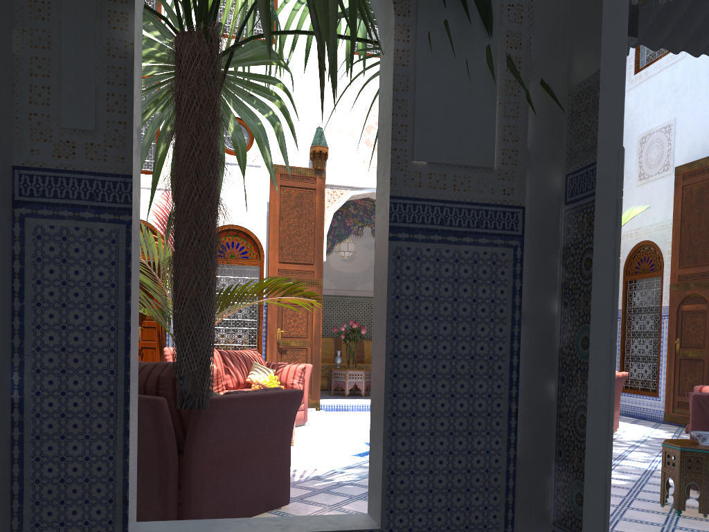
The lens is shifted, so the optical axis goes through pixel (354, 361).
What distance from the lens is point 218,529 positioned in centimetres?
160

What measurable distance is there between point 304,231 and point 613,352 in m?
4.96

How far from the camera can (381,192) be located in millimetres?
1693

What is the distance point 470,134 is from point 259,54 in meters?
1.34

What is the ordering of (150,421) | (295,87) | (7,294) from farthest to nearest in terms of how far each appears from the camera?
1. (295,87)
2. (150,421)
3. (7,294)

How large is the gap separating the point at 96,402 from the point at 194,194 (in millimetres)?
783

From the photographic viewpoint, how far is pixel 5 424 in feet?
5.02

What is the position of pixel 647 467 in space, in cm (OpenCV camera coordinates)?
(188, 68, 390)

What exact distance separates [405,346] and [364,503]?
1.28m

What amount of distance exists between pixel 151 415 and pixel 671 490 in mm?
2733

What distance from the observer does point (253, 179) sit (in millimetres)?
6201

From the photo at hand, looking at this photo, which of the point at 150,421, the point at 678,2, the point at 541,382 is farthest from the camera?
the point at 678,2

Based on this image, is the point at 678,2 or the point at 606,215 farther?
the point at 678,2

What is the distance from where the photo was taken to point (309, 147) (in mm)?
6302

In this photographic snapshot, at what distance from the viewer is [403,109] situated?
1.76 metres

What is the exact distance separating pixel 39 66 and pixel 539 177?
1.43 meters

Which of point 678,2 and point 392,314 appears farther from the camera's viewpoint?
point 678,2

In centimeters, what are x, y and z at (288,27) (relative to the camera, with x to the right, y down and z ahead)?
(-32, -159, 289)

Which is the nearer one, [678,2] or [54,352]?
[54,352]

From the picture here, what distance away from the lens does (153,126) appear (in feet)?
9.25

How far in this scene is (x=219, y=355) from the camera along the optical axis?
201 inches

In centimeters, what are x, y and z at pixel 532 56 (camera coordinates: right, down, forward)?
(55, -94, 186)

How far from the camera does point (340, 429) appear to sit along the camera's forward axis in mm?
5255
